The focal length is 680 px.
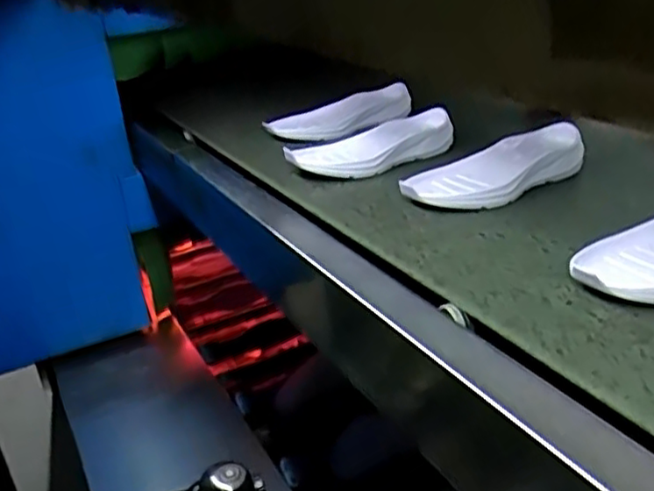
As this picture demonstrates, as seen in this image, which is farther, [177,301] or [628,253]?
[177,301]

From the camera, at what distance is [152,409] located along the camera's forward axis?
1.024m

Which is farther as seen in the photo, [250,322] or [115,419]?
[250,322]

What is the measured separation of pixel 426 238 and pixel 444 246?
27mm

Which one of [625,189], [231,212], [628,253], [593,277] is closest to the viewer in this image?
[593,277]

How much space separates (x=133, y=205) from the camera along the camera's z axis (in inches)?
45.18

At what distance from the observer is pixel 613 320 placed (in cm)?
47.9

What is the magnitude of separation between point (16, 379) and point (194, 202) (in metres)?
0.385

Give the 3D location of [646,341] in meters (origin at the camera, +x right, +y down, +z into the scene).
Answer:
(0.214, 0.064, 0.454)

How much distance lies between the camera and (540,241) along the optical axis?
60.6 centimetres

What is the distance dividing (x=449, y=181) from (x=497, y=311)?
0.857ft

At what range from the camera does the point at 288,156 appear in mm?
783

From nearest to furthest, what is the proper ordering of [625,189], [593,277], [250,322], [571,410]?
[571,410] < [593,277] < [625,189] < [250,322]

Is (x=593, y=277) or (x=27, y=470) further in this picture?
(x=27, y=470)

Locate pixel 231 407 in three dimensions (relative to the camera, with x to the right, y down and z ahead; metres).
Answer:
(-0.144, 0.244, 1.026)

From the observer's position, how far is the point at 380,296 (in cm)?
52.3

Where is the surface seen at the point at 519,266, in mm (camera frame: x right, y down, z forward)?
(161, 18, 569)

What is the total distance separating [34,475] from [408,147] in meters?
0.825

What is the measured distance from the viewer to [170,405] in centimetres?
103.0

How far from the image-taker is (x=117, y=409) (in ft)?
3.331

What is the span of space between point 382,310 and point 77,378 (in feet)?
2.247

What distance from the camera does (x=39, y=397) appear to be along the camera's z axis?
42.02 inches

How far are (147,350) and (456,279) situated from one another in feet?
2.323
